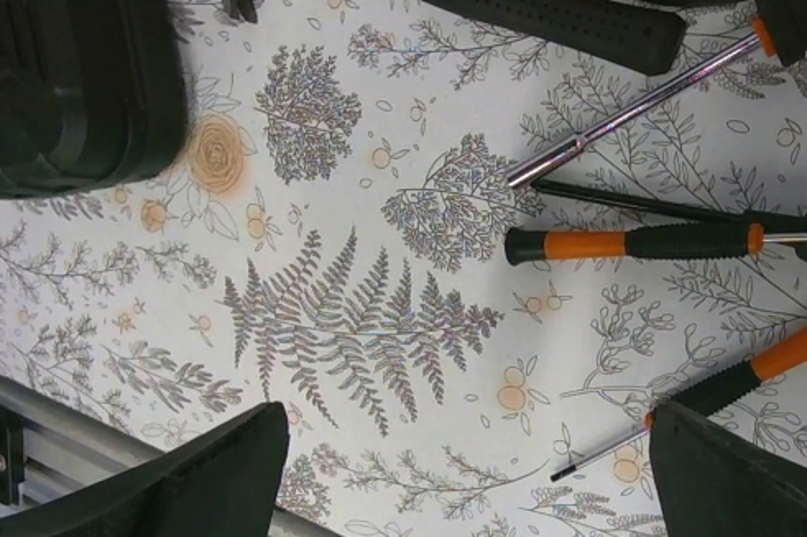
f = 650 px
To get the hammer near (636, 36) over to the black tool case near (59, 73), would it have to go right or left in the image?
left
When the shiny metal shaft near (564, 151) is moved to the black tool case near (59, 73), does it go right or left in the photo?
left
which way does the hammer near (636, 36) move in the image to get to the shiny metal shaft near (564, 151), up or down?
down
